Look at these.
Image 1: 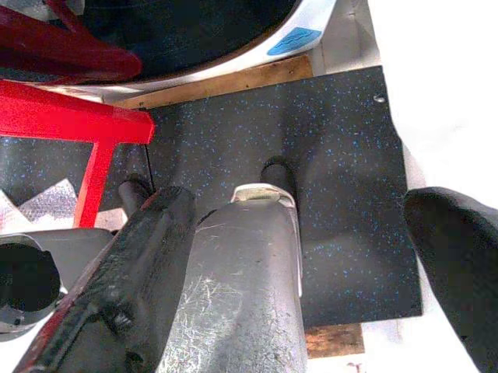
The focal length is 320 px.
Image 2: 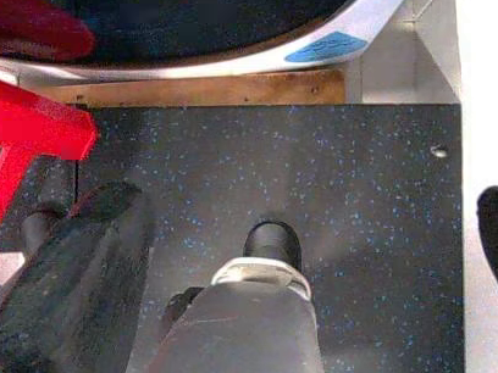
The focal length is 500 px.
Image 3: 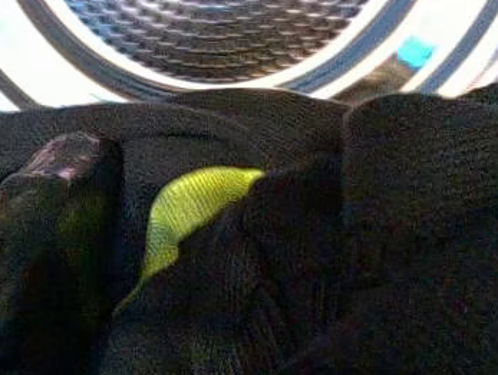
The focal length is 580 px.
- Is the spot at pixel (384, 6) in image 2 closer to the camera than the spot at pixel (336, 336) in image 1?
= yes
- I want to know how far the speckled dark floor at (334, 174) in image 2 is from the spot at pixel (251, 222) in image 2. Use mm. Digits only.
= 119
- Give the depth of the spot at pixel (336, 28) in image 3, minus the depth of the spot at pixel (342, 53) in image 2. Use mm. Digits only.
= -166
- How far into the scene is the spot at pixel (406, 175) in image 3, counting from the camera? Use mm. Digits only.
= 63
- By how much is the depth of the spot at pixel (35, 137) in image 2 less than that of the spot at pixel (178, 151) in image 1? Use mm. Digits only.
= 98
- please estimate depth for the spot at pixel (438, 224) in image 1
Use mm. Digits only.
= 82
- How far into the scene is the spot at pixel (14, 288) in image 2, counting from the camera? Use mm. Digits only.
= 62
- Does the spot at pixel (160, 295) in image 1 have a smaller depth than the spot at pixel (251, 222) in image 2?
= yes
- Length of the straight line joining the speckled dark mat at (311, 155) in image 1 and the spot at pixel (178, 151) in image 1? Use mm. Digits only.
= 258
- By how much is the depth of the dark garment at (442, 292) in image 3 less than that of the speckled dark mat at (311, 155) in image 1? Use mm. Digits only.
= 529
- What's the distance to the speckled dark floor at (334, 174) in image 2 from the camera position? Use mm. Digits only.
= 604
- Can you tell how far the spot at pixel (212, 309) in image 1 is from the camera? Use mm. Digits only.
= 106
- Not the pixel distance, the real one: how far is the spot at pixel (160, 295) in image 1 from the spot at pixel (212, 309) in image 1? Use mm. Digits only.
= 46
